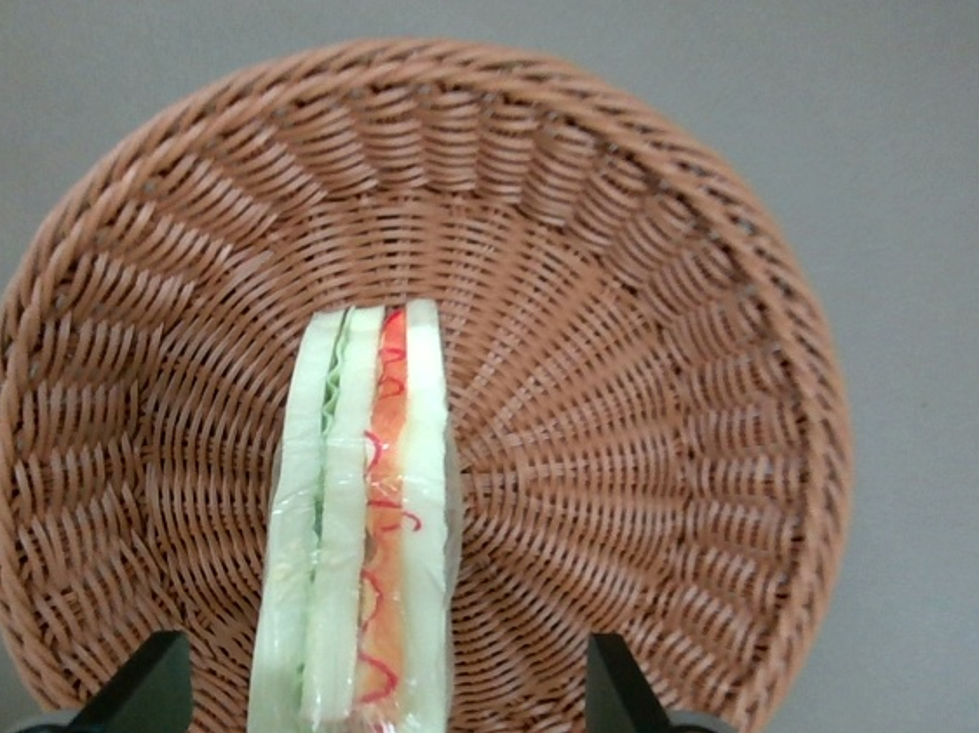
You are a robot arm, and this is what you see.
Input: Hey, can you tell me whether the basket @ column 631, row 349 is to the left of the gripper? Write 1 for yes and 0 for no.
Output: 0
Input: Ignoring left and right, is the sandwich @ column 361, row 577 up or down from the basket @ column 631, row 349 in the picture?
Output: down
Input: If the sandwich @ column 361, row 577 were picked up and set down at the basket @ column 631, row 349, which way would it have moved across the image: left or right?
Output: right
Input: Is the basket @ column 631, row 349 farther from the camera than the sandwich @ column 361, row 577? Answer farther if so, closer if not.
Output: farther
